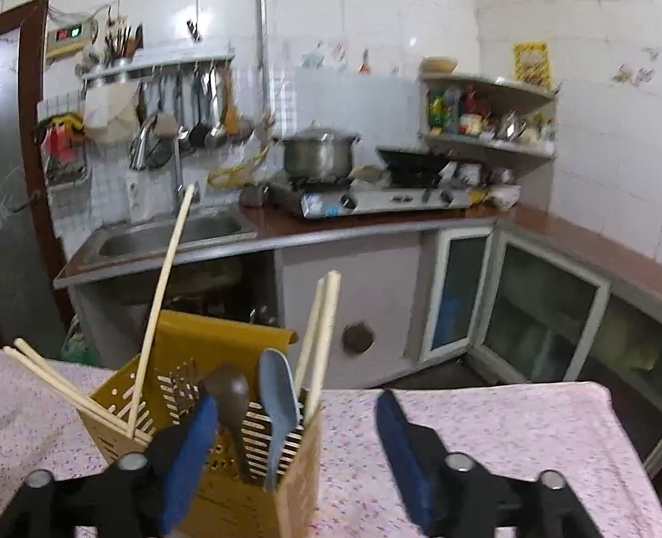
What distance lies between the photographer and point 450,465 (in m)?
0.071

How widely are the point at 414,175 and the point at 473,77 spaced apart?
0.677 meters

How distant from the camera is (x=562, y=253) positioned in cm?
99.0

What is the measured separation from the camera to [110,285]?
0.855 metres

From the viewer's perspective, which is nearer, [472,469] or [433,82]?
[472,469]

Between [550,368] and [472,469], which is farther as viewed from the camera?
[550,368]

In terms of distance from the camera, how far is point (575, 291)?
0.961m

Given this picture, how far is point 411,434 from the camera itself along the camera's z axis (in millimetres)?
86

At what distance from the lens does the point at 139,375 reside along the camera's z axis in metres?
0.195

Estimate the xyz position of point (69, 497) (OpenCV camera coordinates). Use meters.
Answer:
(-0.063, 0.054, 0.049)

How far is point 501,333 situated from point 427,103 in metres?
1.193

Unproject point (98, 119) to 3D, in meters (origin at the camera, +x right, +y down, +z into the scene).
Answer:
(-0.762, -0.541, 0.875)

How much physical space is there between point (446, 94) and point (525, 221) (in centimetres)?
76.1

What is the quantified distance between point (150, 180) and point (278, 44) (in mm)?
784

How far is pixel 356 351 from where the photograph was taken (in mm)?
1240

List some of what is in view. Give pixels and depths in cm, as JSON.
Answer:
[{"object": "light blue spoon", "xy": [280, 396], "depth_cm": 18.0}, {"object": "brown spoon", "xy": [227, 391], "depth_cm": 19.2}, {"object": "yellow slotted utensil holder", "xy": [238, 501], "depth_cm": 14.0}]

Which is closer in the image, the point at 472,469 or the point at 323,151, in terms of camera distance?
the point at 472,469

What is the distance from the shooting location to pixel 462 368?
1.478 m
